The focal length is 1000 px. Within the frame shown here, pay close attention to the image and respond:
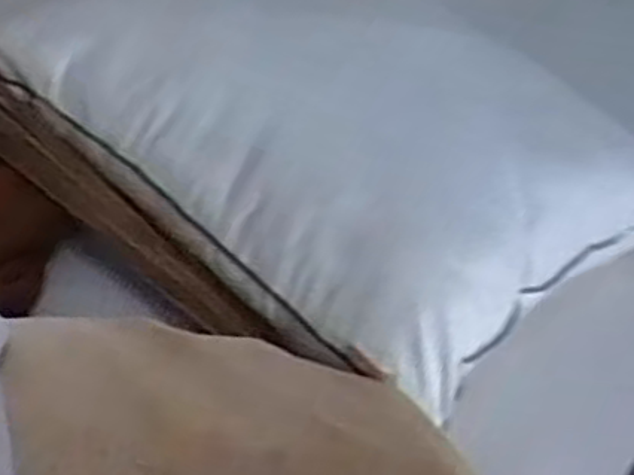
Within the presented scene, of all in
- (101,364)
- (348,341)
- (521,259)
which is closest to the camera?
(101,364)

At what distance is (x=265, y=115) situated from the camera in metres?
0.874

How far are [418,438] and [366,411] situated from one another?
1.42 inches

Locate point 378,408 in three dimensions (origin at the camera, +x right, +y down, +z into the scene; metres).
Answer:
(0.039, 0.108, 0.635)

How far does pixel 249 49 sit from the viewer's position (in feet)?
2.950

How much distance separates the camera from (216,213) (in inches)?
30.10

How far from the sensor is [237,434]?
0.546m

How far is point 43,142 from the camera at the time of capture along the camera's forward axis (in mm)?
861

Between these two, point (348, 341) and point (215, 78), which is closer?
point (348, 341)

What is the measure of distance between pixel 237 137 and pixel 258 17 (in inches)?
4.87

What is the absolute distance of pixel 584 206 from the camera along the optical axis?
0.825 metres

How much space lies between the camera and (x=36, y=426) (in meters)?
0.505

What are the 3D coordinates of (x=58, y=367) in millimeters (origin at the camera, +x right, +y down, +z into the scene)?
(-142, 71, 541)

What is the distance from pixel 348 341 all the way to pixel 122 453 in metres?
0.231

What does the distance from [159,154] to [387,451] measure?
1.245 ft

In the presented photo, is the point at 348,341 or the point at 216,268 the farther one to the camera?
the point at 216,268

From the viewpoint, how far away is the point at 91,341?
1.881 ft

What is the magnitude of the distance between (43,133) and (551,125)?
0.467 meters

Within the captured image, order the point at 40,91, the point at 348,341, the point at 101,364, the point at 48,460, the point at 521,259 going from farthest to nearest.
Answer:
the point at 40,91
the point at 521,259
the point at 348,341
the point at 101,364
the point at 48,460

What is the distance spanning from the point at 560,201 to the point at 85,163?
0.394m

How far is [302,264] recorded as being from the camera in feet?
2.348

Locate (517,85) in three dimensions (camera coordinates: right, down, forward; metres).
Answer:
(0.181, -0.138, 0.929)

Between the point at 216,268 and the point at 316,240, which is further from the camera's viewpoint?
the point at 216,268
